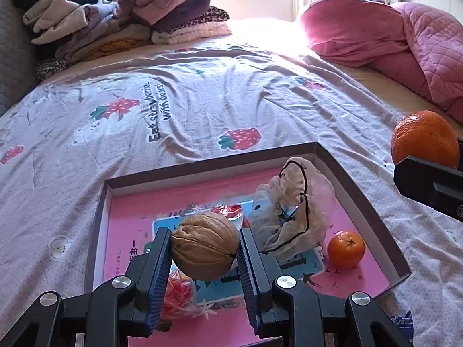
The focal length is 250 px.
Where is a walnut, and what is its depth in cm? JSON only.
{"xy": [205, 246], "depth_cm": 9.9}
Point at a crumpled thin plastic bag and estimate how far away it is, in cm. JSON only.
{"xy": [295, 209], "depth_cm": 23.5}
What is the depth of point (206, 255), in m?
0.098
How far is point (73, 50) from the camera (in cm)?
96.2
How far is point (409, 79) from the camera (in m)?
0.519
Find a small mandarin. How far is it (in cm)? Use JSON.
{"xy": [346, 249], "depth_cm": 19.7}
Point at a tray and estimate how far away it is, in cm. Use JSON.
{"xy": [375, 233], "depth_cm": 21.9}
